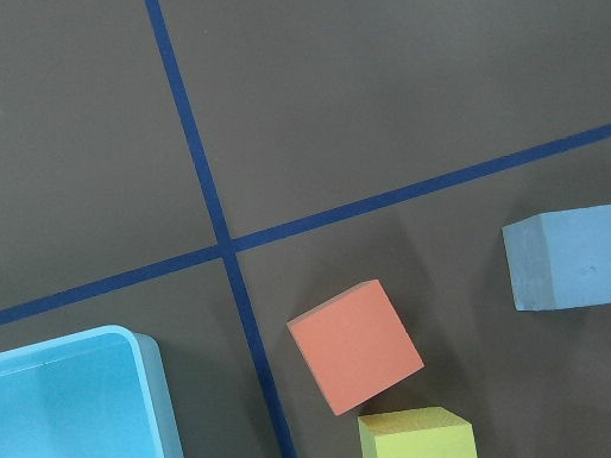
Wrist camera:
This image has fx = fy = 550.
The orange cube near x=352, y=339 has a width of 6.2 centimeters.
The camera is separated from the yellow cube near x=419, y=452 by 32.6 centimeters.
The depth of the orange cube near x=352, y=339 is 33.6 centimeters.
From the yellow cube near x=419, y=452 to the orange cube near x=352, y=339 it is 7.6 centimeters.
